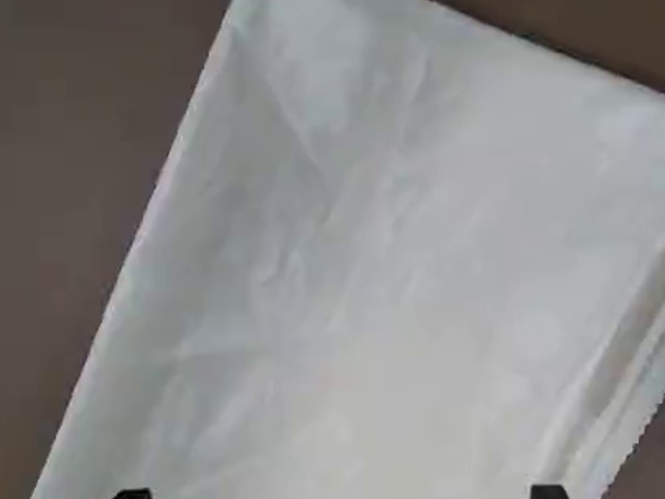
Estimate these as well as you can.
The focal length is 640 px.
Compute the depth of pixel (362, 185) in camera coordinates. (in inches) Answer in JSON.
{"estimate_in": 16.0}
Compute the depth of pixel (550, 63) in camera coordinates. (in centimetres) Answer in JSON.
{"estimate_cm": 35.4}
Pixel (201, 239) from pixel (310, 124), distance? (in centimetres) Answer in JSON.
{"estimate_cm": 11.2}
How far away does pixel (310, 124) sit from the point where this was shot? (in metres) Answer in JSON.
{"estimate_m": 0.421}
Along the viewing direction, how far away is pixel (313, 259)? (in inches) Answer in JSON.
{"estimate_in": 16.7}
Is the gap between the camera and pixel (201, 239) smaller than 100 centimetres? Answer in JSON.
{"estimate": true}
